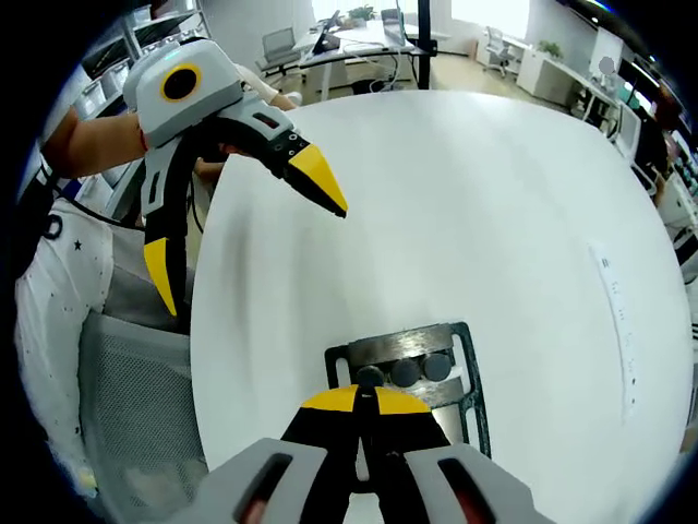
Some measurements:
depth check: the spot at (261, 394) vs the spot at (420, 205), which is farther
The spot at (420, 205) lies farther out.

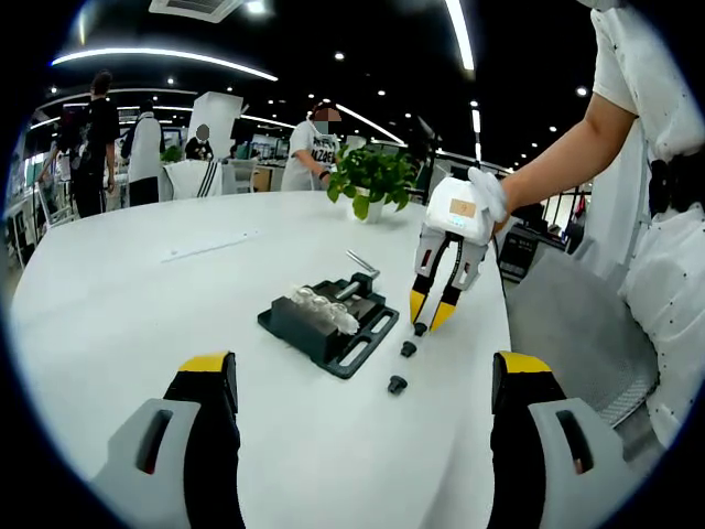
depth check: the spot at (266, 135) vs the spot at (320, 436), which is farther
The spot at (266, 135) lies farther out.

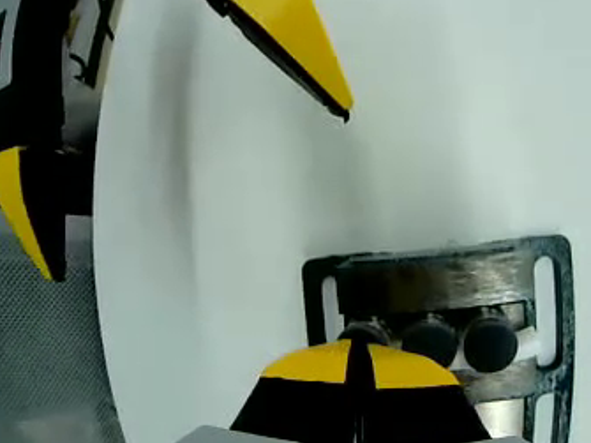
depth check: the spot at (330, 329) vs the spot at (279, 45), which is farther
The spot at (330, 329) lies farther out.

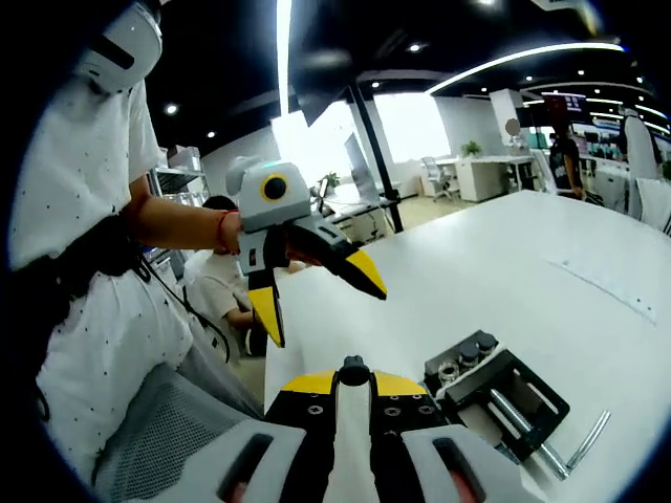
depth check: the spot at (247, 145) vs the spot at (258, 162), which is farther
The spot at (247, 145) lies farther out.

